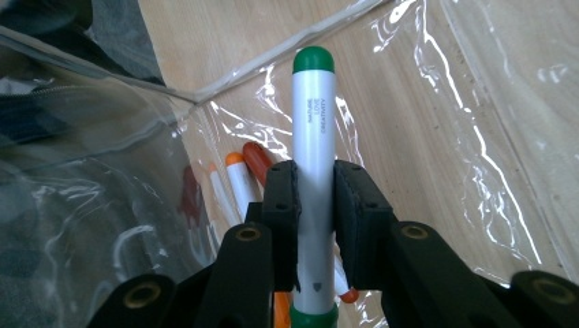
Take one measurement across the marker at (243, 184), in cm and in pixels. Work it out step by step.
Actual span ≈ 1.6 cm
Endpoints: (232, 188), (253, 182)
Apparent span = √((253 − 232)² + (188 − 182)²) = 22 px
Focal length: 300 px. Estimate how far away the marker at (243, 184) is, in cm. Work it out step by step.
Distance from the camera = focal length × actual span / apparent span = 300 × 1.6 / 22 = 21.8 cm
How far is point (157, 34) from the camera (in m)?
0.252
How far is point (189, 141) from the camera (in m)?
0.245
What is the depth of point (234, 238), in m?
0.069
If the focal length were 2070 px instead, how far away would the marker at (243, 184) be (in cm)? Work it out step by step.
Distance from the camera = focal length × actual span / apparent span = 2070 × 1.6 / 22 = 150.5 cm
